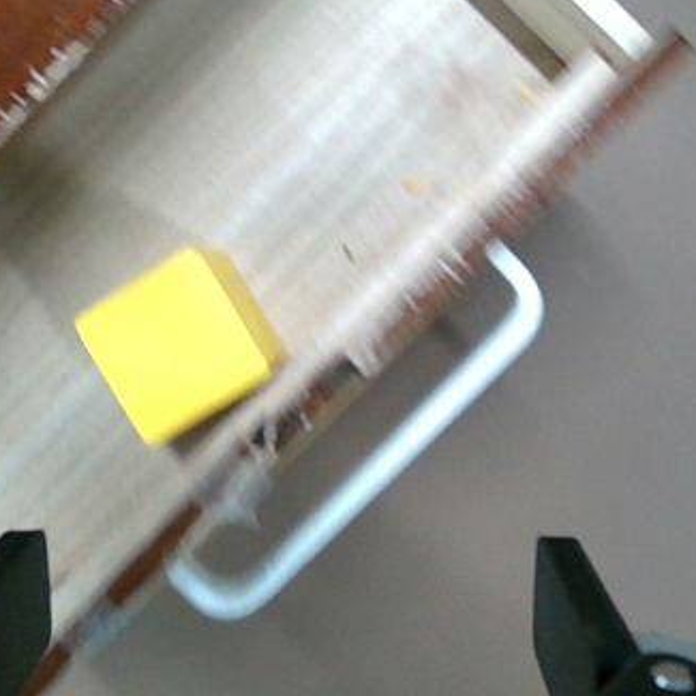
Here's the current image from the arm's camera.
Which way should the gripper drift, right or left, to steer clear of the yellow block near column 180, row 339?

right

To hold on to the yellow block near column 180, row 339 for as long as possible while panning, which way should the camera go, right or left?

left

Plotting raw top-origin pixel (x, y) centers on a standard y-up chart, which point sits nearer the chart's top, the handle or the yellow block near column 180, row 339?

the handle

